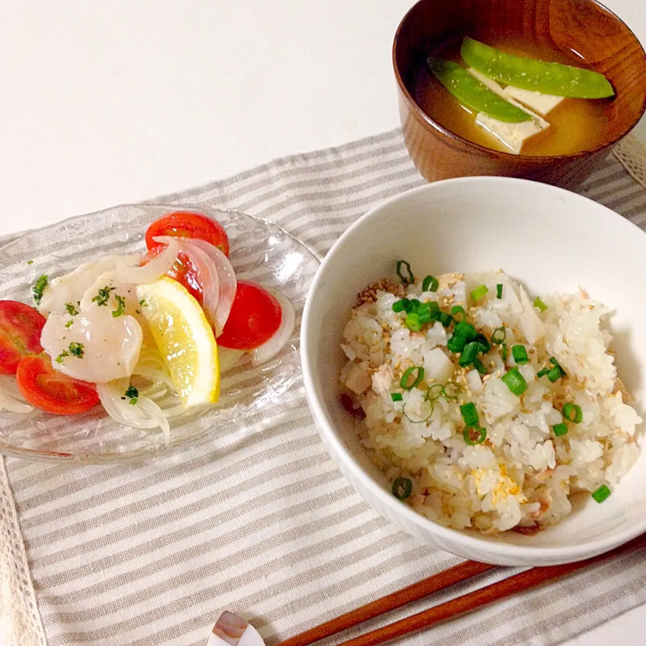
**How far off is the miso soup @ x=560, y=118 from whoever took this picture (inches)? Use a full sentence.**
The camera sees the miso soup @ x=560, y=118 at a depth of 15.7 in.

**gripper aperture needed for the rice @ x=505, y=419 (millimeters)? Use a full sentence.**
In reality, the rice @ x=505, y=419 is 113 mm wide.

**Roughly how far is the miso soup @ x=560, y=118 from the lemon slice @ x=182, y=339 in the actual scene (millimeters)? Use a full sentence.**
The real-world distance between the miso soup @ x=560, y=118 and the lemon slice @ x=182, y=339 is approximately 184 mm.

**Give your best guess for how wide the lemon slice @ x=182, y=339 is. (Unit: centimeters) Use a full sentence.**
Measured across, the lemon slice @ x=182, y=339 comes to 2.2 cm.

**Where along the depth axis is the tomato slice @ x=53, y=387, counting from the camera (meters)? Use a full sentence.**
Along the camera's viewing axis, the tomato slice @ x=53, y=387 is 0.360 m out.

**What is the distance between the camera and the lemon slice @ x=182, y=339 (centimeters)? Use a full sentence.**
The lemon slice @ x=182, y=339 lies at roughly 36.7 cm from the camera.

